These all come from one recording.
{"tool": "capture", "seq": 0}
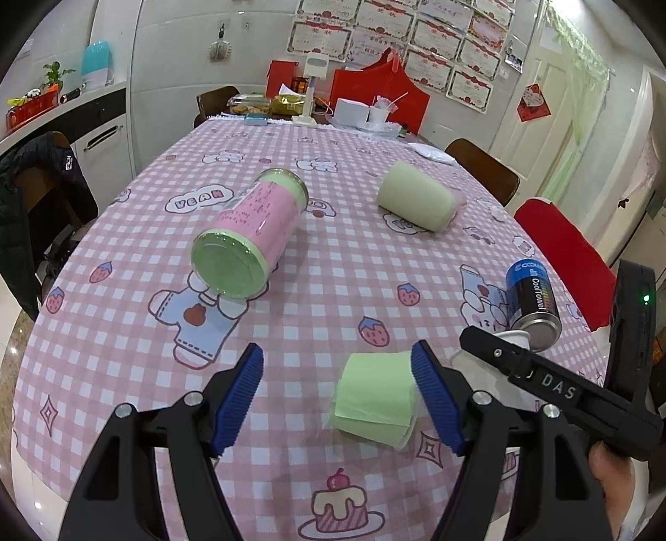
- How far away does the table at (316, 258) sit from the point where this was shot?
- 10.7 inches
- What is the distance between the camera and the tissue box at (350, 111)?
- 30.3 inches
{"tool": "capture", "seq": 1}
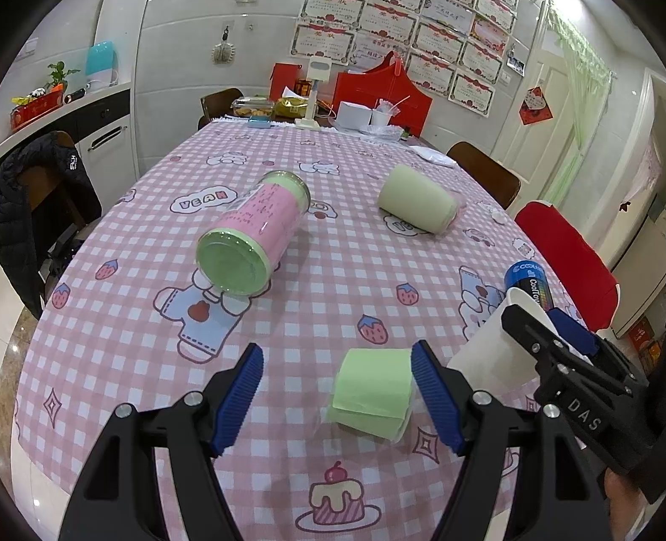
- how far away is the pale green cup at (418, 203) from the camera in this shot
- 13.3 inches
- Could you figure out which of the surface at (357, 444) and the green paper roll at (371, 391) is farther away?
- The surface at (357, 444)
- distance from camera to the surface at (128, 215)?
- 10.3 inches
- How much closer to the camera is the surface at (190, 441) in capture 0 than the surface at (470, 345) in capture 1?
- 4.6 inches
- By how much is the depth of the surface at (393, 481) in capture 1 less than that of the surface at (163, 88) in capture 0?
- 28.4 inches
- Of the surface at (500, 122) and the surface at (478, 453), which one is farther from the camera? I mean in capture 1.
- The surface at (500, 122)
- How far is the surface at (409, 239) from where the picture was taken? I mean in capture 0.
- 13.4 inches
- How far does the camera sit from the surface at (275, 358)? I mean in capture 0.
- 7.2 inches
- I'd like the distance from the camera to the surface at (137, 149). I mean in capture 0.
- 41.2 inches
